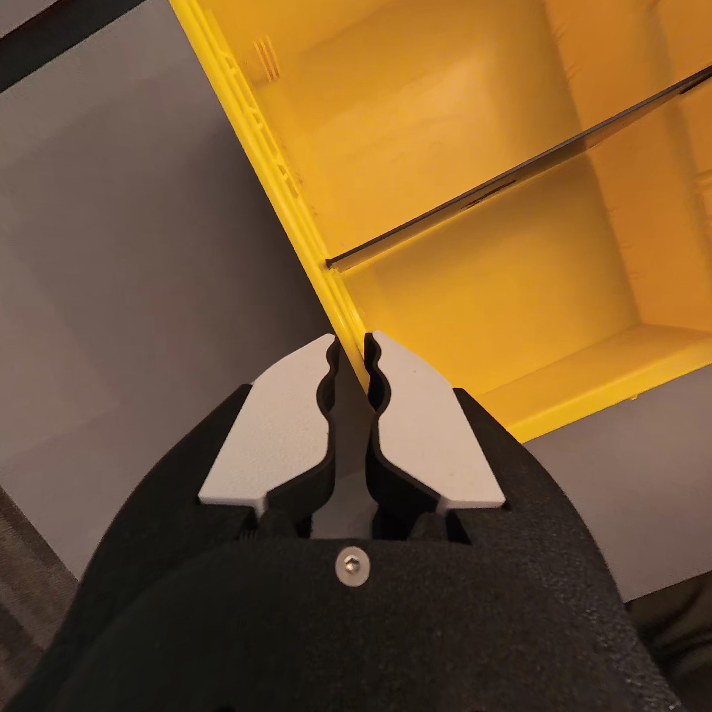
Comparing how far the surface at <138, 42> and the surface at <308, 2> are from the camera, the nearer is the surface at <308, 2>.
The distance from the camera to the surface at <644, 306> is 21.5 centimeters.
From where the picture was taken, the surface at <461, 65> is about 19.3 centimeters away.
